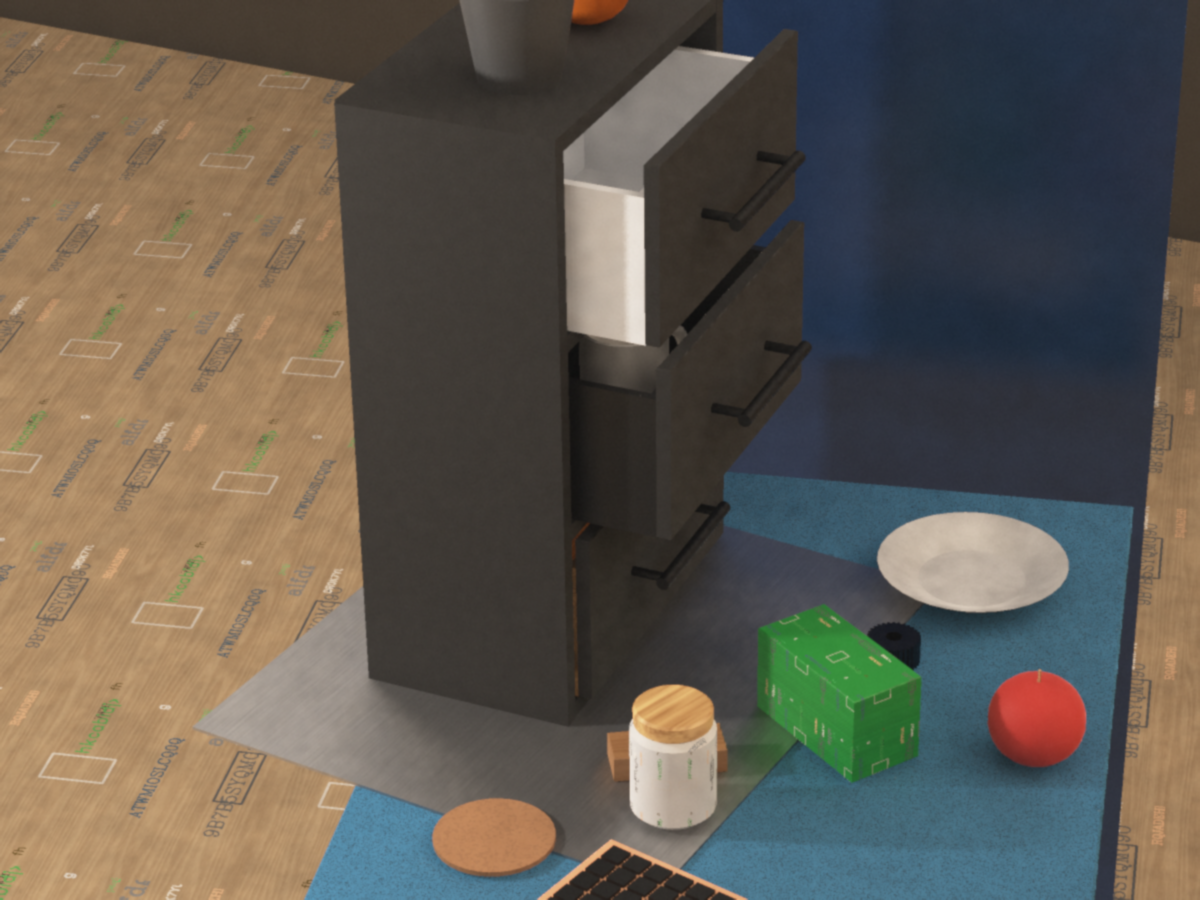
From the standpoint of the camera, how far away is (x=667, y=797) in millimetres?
2345

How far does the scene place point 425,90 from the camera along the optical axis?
2322mm

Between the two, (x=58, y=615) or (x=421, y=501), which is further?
(x=58, y=615)

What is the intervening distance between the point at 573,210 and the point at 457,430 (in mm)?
212

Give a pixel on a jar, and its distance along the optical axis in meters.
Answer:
(673, 757), 2.327 meters

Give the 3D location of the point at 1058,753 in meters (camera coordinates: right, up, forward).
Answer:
(0.350, -0.232, 2.405)

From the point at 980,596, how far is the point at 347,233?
0.649m

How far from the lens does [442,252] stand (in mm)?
2324

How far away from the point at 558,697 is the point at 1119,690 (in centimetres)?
78.1

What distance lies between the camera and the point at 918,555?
269.0 cm

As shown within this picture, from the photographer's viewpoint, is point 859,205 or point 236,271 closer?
point 859,205

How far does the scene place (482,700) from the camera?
251.1 cm

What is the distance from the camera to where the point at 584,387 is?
2.357 metres

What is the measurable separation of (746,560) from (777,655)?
254mm

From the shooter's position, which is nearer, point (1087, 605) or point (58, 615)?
point (1087, 605)

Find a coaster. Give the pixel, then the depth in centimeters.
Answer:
(494, 837), 235.5 centimeters

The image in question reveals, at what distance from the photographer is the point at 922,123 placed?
9.172 ft

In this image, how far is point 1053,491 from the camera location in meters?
2.951

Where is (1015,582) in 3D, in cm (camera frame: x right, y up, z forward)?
(35.1, -11.2, 265.7)
